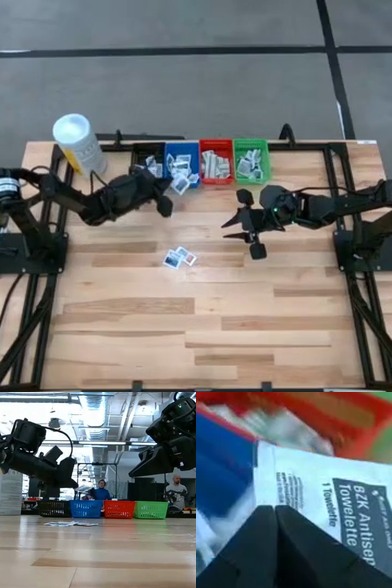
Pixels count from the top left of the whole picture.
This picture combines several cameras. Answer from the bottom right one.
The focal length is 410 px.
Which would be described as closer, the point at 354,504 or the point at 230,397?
the point at 354,504

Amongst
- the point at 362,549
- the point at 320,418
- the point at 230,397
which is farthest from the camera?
the point at 230,397

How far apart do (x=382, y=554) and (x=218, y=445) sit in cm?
12.9

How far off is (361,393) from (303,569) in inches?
9.09

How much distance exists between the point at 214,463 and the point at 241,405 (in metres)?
0.118

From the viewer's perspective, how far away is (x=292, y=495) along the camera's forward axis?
132mm

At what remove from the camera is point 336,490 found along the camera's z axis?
13.8cm

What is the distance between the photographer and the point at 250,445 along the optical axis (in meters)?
0.215

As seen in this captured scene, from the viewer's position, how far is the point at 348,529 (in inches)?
5.18

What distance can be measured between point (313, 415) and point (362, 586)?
0.836 ft

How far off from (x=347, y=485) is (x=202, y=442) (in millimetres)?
121

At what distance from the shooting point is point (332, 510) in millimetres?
133

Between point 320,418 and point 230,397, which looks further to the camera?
point 230,397

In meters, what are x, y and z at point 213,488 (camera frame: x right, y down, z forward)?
(-0.049, -0.001, 0.243)

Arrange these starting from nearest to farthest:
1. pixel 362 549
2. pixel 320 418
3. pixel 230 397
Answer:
pixel 362 549 → pixel 320 418 → pixel 230 397

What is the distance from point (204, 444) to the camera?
0.234 metres

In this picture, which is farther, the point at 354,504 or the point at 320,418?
the point at 320,418

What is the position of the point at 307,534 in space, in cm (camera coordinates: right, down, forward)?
(0.2, 0.9, 8.8)

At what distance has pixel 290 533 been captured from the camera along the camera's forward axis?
0.292 ft

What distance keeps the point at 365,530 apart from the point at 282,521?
4.5 centimetres

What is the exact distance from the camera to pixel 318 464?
142 mm

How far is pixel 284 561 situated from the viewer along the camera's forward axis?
0.294 feet

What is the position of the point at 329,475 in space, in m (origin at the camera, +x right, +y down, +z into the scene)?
(0.012, -0.005, 0.141)
